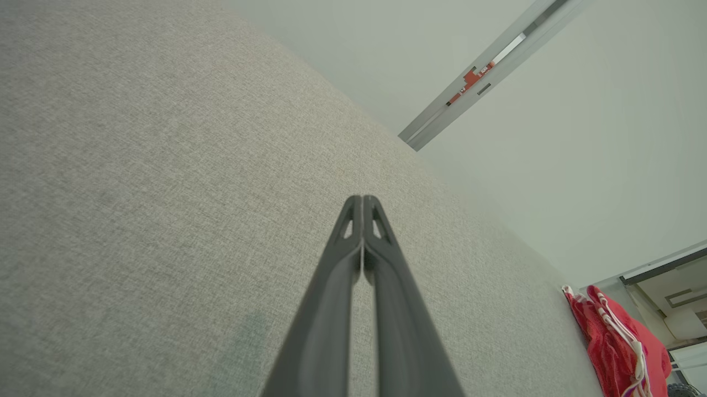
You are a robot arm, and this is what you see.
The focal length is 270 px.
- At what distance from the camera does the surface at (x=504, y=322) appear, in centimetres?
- Depth: 30.7 centimetres.
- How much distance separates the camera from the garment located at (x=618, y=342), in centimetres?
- Approximately 39.2 centimetres.
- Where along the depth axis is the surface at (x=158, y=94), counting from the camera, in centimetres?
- About 20.5 centimetres from the camera.
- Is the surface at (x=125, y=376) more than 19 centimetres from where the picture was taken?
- No.
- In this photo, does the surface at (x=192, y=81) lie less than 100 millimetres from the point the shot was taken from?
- No.
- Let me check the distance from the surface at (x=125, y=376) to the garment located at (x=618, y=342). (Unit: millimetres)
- It comes to 602 millimetres.
